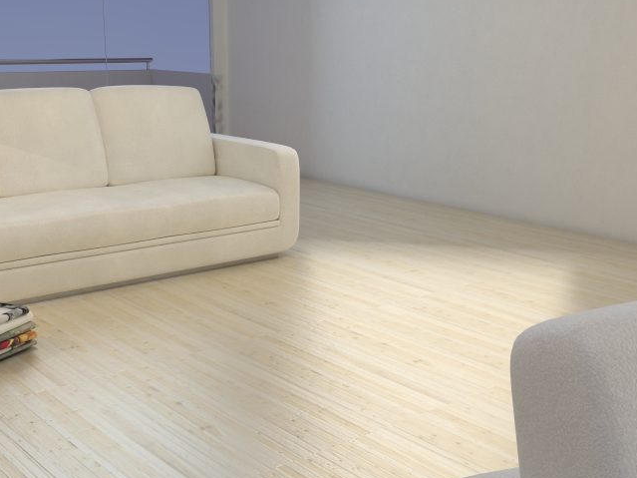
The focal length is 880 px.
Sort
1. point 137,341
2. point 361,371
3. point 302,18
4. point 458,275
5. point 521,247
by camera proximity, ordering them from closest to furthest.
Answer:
point 361,371 < point 137,341 < point 458,275 < point 521,247 < point 302,18

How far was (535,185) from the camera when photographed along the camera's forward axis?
551cm

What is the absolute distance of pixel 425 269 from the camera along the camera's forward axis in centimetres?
442

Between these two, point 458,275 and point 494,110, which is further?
point 494,110

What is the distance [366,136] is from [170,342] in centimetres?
362

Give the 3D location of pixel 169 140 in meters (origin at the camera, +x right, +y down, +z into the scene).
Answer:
(-0.79, -0.52, 4.72)

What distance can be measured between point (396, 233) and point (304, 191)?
1526 millimetres

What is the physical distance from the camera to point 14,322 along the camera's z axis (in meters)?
3.16

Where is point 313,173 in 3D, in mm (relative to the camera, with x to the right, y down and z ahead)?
(-40, -527, 7172)

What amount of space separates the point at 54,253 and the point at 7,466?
1595mm

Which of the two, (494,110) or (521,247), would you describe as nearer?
(521,247)

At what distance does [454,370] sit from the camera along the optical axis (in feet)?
10.1

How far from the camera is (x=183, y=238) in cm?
421

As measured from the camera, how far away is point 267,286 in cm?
409

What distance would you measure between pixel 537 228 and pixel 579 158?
48 cm

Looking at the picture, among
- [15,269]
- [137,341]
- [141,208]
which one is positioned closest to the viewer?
[137,341]

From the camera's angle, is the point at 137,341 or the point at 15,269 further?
the point at 15,269

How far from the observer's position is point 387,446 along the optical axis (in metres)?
2.49

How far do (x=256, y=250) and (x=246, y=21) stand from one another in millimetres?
3632

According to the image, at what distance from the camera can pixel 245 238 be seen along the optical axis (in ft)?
14.6

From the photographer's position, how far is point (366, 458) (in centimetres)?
242

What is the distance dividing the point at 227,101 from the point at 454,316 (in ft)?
15.6

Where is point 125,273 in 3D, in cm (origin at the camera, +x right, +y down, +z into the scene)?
(-88, 16, 403)
